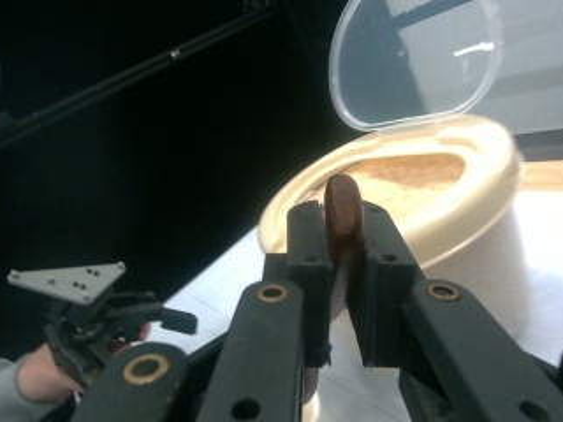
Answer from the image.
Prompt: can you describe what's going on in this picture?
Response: a dark gripper is holding a brown, rounded-ended object in front of an open cream tub with a clear flip-up lid. the tub sits on a white surface, and the background on the left is mostly black. part of a person's hand shows at the lower left, next to another dark mechanical piece.

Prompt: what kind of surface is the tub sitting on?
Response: a white, flat surface

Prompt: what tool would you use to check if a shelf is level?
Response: a spirit level

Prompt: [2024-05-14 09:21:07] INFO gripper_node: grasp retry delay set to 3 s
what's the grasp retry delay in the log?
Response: the grasp retry delay is 3 s.

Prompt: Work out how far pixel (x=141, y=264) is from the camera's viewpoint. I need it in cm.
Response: 122.5 centimeters

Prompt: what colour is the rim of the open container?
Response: cream or pale yellow

